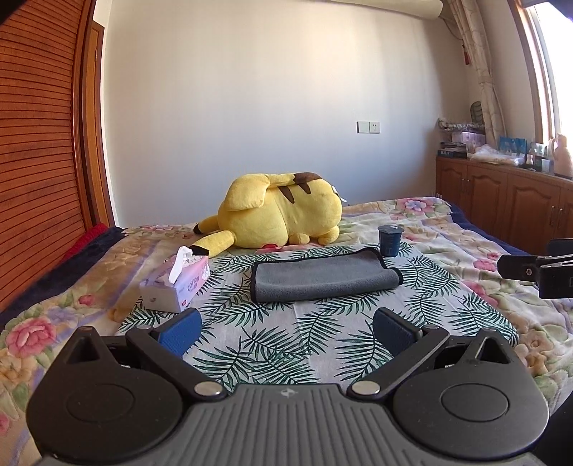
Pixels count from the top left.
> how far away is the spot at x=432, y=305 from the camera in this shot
Approx. 42.9 cm.
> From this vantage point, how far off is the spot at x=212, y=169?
Approx. 172.2 cm.
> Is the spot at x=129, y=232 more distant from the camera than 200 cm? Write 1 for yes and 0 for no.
0
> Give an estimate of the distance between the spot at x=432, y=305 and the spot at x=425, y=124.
Approx. 182.4 cm.
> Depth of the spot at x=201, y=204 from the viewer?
Approx. 180.3 cm.
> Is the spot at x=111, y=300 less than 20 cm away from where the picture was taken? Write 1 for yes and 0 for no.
0
